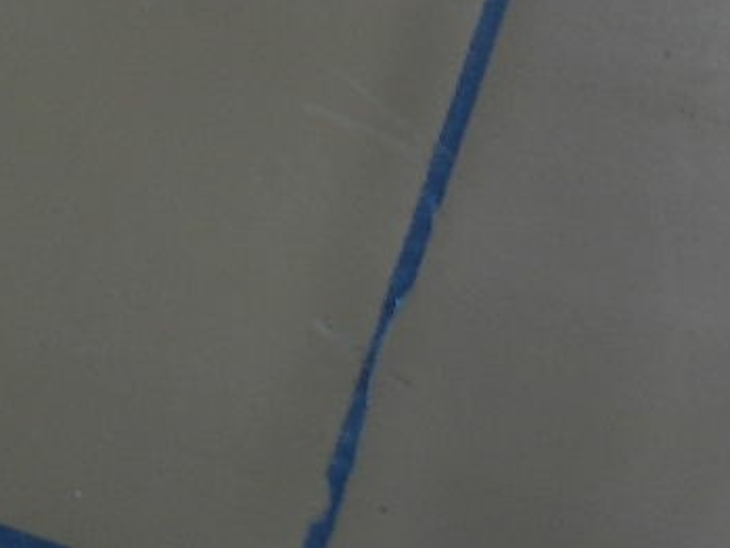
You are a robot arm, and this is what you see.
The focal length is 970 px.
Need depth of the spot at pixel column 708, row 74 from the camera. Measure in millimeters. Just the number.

380

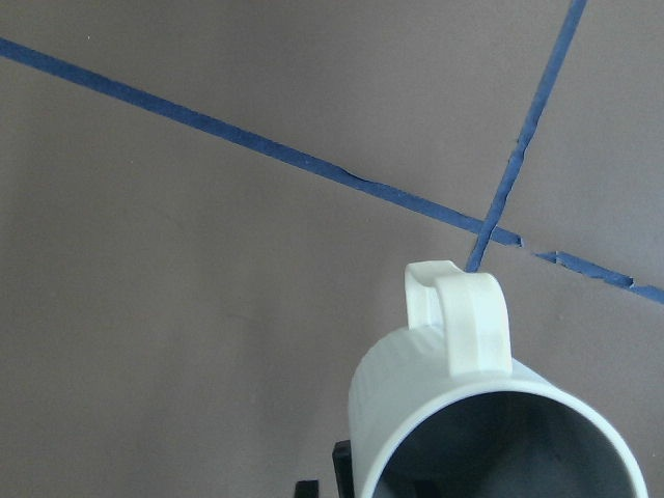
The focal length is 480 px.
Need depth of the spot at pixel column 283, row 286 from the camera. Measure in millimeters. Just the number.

329

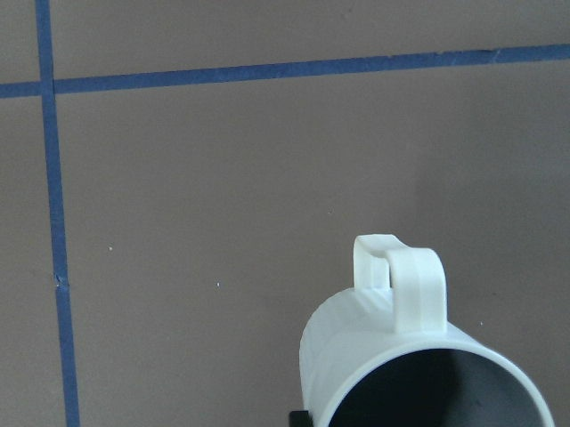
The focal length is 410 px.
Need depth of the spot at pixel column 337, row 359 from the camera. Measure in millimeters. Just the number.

184

